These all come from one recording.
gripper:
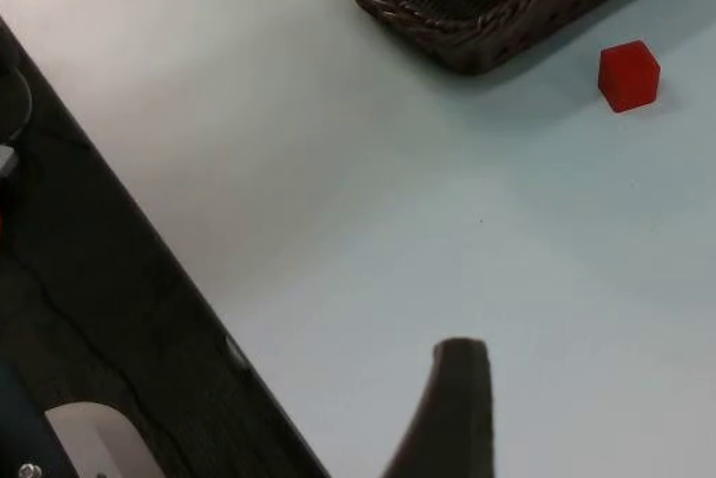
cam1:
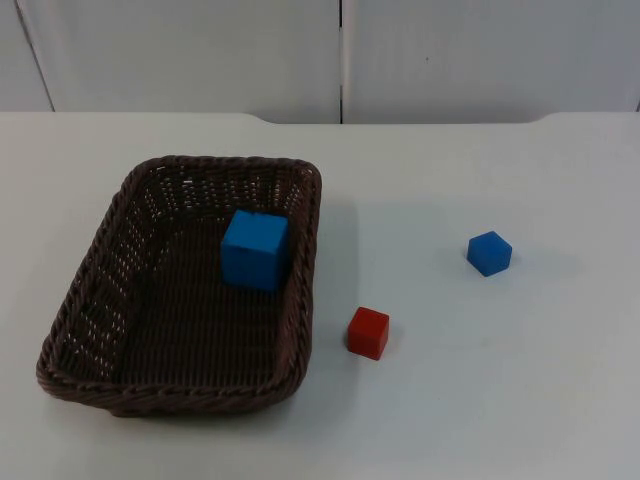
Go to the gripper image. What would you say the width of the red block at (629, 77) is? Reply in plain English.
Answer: Approximately 4.0 centimeters.
